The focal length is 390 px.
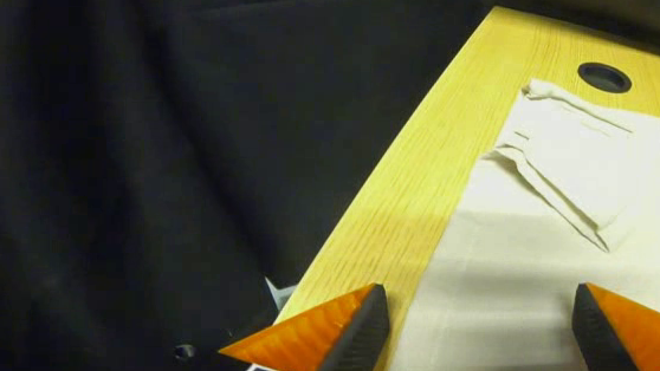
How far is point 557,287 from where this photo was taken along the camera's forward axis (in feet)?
0.455

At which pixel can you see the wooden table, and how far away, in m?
(426, 154), 0.214 m

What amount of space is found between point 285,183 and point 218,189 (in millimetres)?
91

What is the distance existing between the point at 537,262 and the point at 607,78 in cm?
23.1

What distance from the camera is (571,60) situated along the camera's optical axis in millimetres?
276

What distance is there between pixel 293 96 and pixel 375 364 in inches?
13.66

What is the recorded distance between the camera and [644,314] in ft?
0.297

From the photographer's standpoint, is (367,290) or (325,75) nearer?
(367,290)

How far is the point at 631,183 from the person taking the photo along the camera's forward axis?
16.7cm

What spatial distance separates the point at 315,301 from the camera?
16.2cm

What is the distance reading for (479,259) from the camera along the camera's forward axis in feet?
0.519

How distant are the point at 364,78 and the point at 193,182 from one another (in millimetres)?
246

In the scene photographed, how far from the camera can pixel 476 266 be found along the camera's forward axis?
0.514ft

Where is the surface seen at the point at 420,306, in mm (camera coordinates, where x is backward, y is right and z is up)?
(-150, 34, -58)

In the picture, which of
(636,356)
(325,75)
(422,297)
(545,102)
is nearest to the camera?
(636,356)

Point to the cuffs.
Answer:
(556, 148)

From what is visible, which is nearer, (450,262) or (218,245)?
(450,262)

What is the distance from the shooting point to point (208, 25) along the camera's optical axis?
1.038 feet

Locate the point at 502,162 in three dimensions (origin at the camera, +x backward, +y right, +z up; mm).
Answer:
(-197, 97, 14)
